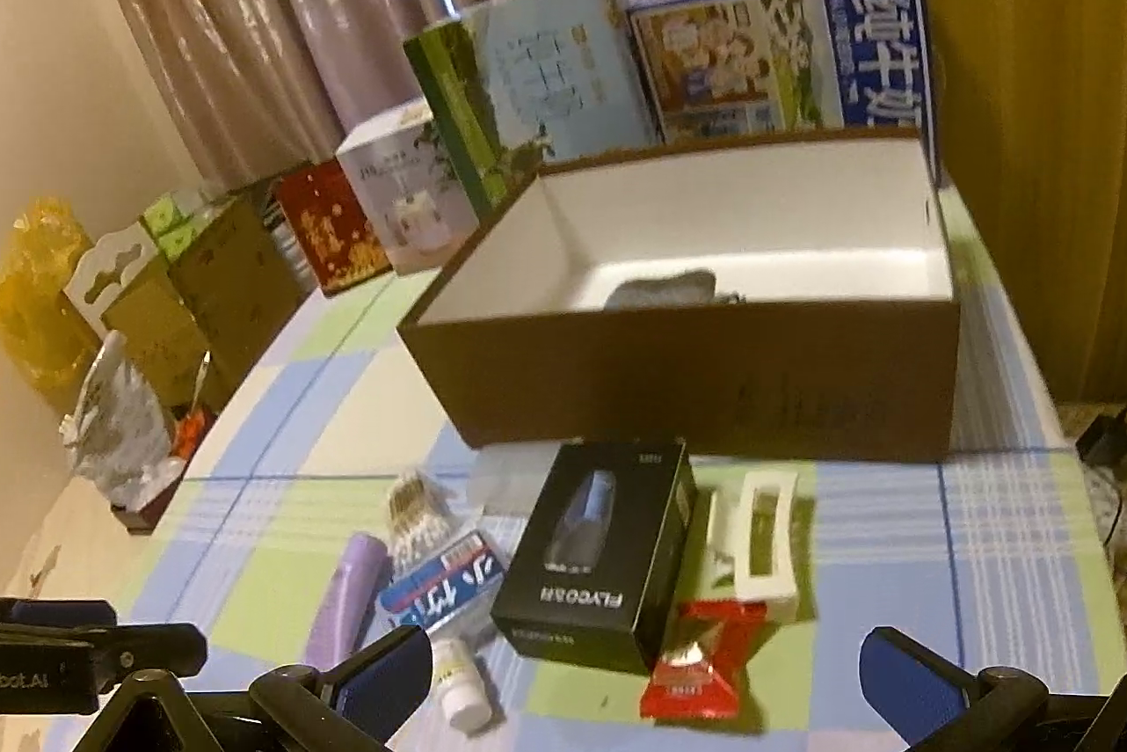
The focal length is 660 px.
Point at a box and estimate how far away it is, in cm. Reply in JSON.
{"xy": [592, 578], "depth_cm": 32.7}
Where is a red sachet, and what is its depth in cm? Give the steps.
Position in the image: (694, 677)
Edge pixels: (663, 649), (739, 671)
Span in the image = √((739 - 663)² + (671 - 649)²) = 79 px
Physical span ≈ 3.8 cm
Distance from the camera = focal length × physical span / span in the image = 660 × 3.8 / 79 = 31.7 cm
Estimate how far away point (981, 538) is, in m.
0.329
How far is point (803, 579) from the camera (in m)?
0.345
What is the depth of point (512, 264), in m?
0.528
